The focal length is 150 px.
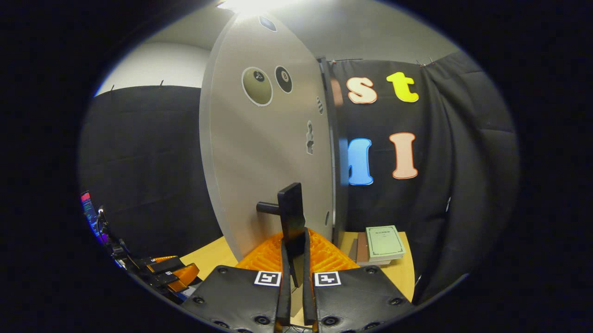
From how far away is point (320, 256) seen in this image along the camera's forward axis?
8.7 centimetres

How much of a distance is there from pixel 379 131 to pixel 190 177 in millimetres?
1325

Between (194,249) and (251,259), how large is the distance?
4.005ft

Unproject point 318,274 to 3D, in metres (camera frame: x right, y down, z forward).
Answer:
(0.012, 0.065, 0.062)

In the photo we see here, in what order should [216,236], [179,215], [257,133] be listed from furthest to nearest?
[216,236] → [179,215] → [257,133]

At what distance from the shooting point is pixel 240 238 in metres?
0.098

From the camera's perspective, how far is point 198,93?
2.984 feet

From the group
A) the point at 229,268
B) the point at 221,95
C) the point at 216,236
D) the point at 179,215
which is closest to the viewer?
the point at 229,268

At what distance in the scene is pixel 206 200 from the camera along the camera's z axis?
99.1 centimetres

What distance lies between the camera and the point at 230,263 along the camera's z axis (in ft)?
2.144

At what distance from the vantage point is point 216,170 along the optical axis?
8.7 cm

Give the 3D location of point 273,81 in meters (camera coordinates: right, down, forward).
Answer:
(-0.029, -0.120, 0.144)

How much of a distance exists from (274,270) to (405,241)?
0.908 metres

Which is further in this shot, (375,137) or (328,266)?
(375,137)

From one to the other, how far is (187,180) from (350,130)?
1170mm

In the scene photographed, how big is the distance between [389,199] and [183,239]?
57.52 inches

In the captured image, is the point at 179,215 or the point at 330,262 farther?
the point at 179,215

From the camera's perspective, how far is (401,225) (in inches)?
29.42

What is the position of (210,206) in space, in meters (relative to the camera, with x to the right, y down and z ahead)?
(-0.704, 0.339, 1.012)

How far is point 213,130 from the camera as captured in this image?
83 millimetres

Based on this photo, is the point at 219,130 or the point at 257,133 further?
the point at 257,133

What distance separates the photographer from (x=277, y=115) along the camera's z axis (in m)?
0.153

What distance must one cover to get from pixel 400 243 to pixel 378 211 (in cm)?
34.8
